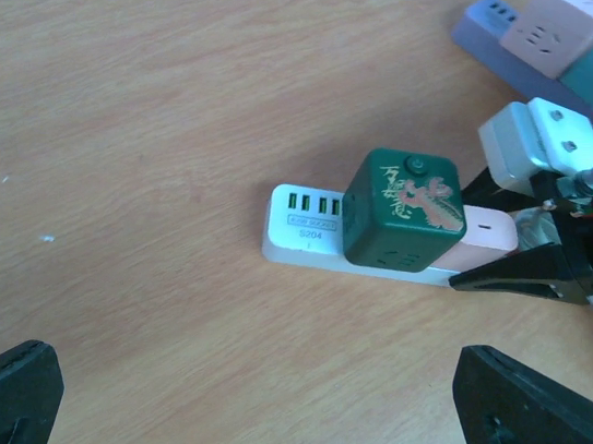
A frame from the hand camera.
Input: In which direction, left or right, would the green box at (x=403, y=200) travel across the frame if it were brought toward the middle?
Output: left
Input: Moving sideways, through which edge could the socket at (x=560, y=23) leave the frame only after the longer trip: left or right?
Output: left
Input: If someone said the round button at (x=415, y=165) is to the right of the socket in this photo, would they be wrong?
Output: yes
Input: Sorting by position in the frame with the highest in the image listed first, which of the round button at (x=415, y=165) or the socket comes first?
Output: the socket
Input: Bucketing x into two bins where bin 0 is the right half, which does the round button at (x=415, y=165) fall in, column 0 or column 1?
Output: column 0
